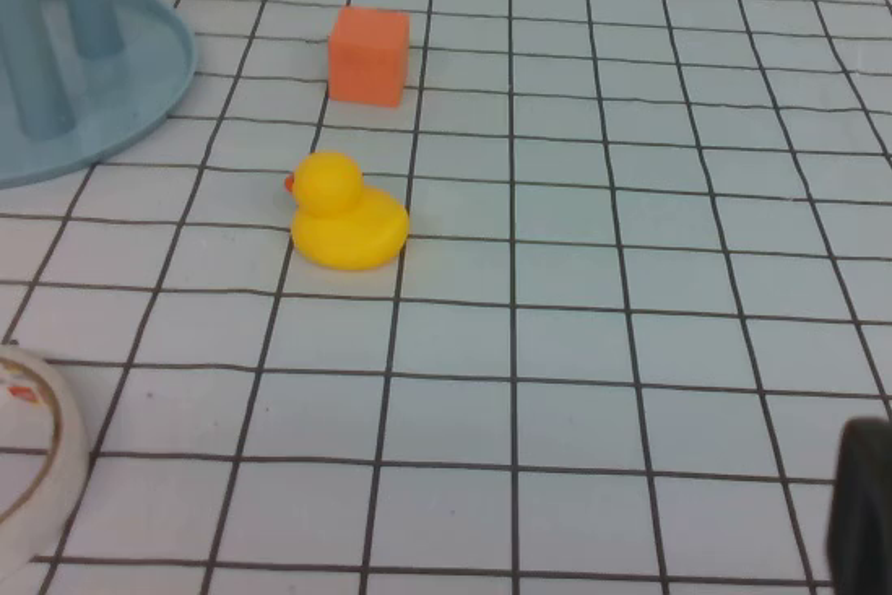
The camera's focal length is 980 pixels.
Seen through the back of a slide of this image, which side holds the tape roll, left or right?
Right
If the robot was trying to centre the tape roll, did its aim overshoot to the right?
Yes
